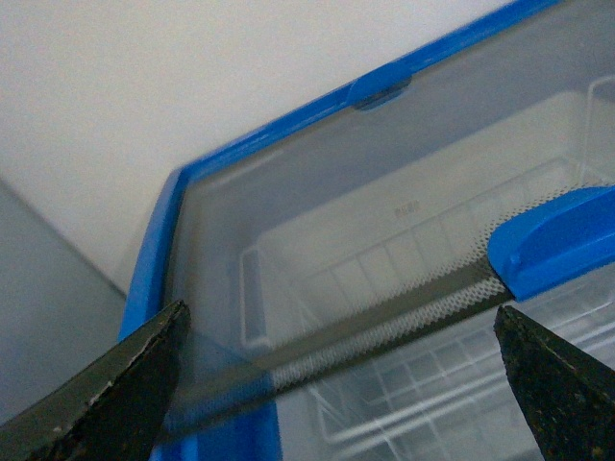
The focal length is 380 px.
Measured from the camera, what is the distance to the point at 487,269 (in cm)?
19.0

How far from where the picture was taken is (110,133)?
0.46m

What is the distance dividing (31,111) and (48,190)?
0.10m

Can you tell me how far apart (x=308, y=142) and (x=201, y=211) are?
0.471 ft

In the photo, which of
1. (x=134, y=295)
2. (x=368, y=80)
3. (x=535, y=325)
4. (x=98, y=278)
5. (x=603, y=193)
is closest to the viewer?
(x=535, y=325)

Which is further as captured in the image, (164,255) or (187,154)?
(187,154)

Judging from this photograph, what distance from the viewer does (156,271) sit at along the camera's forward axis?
0.32 meters

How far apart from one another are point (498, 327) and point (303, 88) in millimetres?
426

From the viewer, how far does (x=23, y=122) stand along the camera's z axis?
444 mm

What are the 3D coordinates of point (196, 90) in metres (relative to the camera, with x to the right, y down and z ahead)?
(-0.131, -0.173, 0.453)

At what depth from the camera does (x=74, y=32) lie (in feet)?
1.32

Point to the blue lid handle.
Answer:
(557, 241)

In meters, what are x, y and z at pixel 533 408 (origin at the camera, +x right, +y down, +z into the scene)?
(0.051, 0.038, 0.085)

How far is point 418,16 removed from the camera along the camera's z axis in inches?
17.41

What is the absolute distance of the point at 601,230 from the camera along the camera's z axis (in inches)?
6.66

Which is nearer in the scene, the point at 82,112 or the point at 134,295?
the point at 134,295

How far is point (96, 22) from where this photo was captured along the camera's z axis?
40.2cm

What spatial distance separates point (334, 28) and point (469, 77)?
0.16 m
